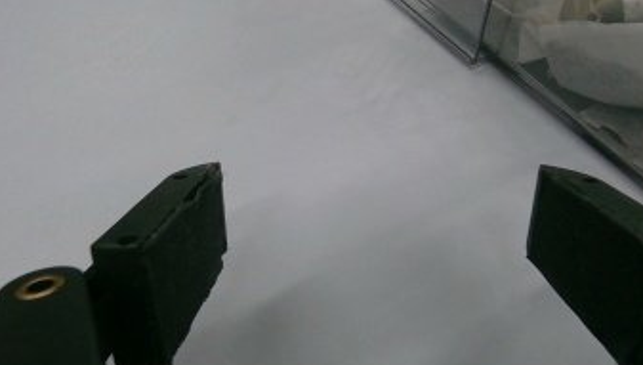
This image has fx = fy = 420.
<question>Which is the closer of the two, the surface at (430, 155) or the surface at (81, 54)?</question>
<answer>the surface at (430, 155)</answer>
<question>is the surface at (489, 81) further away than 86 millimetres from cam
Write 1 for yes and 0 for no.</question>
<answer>1</answer>
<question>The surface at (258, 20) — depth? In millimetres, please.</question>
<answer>199 millimetres</answer>
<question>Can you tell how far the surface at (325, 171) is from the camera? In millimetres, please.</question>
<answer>144 millimetres</answer>
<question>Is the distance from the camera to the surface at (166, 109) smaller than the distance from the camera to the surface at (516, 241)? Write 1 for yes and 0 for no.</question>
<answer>0</answer>
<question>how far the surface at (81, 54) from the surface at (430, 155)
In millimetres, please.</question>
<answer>168 millimetres</answer>
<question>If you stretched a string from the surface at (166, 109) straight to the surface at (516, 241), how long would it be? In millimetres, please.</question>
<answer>138 millimetres</answer>
